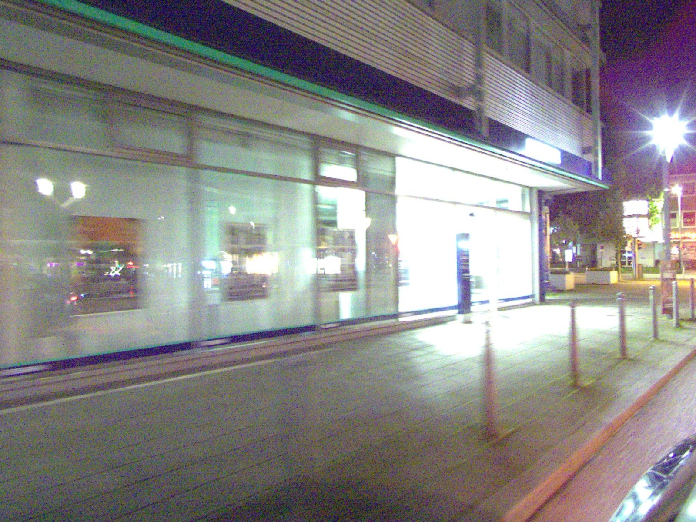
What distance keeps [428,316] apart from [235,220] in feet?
15.8

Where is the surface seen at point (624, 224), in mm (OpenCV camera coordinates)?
(17067, -2200, 28232)

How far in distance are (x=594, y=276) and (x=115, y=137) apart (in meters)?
26.0

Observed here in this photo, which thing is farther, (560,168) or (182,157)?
(560,168)

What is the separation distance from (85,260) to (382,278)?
5.54m

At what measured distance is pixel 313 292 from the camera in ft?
25.1

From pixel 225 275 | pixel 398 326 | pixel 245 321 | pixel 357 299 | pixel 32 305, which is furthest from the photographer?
pixel 357 299

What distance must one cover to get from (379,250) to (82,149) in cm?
576

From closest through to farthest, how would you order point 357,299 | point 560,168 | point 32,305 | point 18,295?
1. point 18,295
2. point 32,305
3. point 357,299
4. point 560,168

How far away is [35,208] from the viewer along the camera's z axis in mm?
4741

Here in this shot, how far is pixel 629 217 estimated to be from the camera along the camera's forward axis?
2732 cm

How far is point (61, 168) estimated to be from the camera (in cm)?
507

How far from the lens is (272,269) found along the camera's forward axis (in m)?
7.33

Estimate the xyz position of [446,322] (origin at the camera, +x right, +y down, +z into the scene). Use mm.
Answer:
(2122, 1280, 9582)

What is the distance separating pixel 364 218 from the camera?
9064 millimetres

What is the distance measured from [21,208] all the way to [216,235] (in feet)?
8.74

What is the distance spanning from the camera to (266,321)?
726 cm

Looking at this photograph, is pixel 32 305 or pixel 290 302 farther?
pixel 290 302

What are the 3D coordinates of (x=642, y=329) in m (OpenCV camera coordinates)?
(5.56, 1.26, 8.67)

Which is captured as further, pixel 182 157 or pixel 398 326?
pixel 398 326

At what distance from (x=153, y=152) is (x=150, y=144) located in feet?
2.43

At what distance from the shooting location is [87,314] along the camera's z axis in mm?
5116

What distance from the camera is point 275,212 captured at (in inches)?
290
